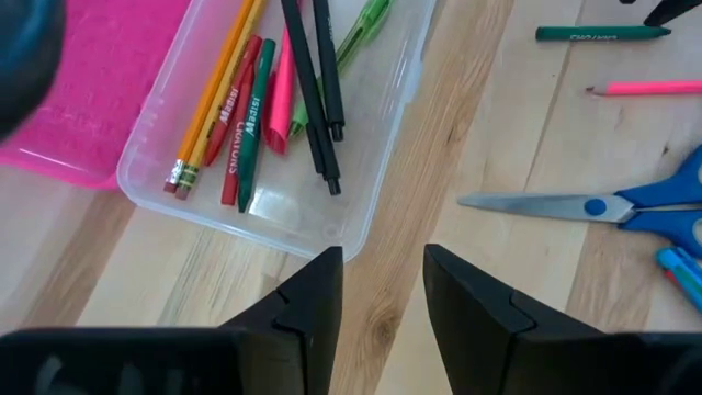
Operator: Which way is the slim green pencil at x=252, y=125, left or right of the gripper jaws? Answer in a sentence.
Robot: With the gripper as reference, the slim green pencil at x=252, y=125 sits to the left.
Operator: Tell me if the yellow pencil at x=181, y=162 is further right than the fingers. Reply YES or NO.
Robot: NO.
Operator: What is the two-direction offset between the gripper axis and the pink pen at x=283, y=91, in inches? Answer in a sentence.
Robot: To line the gripper up with the pink pen at x=283, y=91 in its own frame, it should move 2.1 in to the left and 1.7 in up.
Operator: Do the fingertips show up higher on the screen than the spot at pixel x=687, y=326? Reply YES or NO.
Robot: YES.
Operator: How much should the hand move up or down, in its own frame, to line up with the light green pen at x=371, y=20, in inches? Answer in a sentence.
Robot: The TCP, moving up or down in the end effector's frame to center on the light green pen at x=371, y=20, needs to go 3.4 in up.
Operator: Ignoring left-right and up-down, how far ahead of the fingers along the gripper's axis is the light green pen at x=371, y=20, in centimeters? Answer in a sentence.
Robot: Moving straight along its axis, the tool tip reaches the level of the light green pen at x=371, y=20 after 15.7 cm.
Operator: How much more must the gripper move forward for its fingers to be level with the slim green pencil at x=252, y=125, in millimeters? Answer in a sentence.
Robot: Along where the gripper points, the separation between its tips and the slim green pencil at x=252, y=125 is 112 mm.
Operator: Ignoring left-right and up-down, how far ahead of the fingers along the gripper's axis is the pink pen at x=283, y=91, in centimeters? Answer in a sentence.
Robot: The approach depth from the fingertips to the pink pen at x=283, y=91 is about 12.7 cm.
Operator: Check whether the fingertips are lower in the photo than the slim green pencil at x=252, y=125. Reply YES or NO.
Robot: YES.
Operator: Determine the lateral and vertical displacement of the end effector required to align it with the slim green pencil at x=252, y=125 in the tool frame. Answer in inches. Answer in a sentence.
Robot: To center the slim green pencil at x=252, y=125 on the tool axis, the gripper moves 2.7 in to the left and 1.0 in up.
